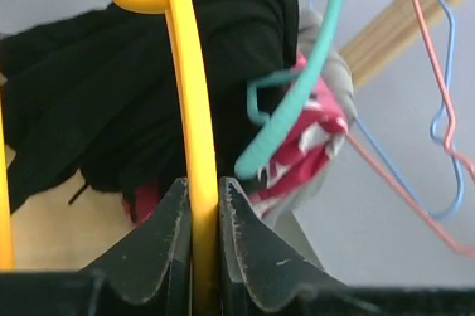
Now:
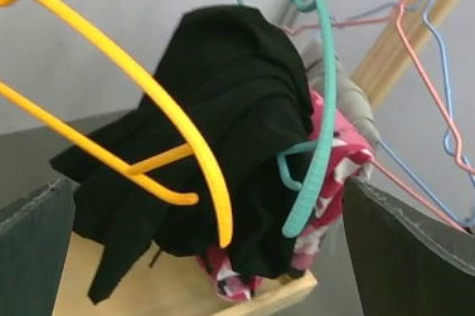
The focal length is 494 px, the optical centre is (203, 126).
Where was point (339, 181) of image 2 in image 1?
[302, 150]
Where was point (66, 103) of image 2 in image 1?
[24, 14]
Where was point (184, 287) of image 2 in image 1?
[102, 238]
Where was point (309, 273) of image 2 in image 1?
hidden
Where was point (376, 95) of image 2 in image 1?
[361, 75]
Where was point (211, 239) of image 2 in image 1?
[146, 174]
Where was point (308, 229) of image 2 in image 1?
[253, 198]
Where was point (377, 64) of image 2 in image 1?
[370, 43]
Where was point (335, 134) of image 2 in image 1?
[312, 95]
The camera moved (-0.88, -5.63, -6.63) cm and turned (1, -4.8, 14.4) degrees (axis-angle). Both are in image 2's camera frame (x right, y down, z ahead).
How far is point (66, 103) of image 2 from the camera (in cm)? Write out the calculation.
Match in image 1: (24, 14)
Lens distortion: small
Without the rotation = (24, 14) rotated by (-1, 4.8, -14.4) degrees = (49, 67)
Parallax in y = 67 - 103 = -36 px
Pixels from centre = 67 - 126 = -59 px
Depth = (focal length * move down - pixels from centre * move ahead) / parallax = (494 * (-5.63) - (-59) * (-6.63)) / (-36) = (-2781.22 - 391.17) / (-36) = -3172.39 / (-36) = 88.1 cm
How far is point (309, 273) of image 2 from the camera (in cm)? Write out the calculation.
Match in image 1: hidden, so can't triangulate
Depth: about 76.3 cm
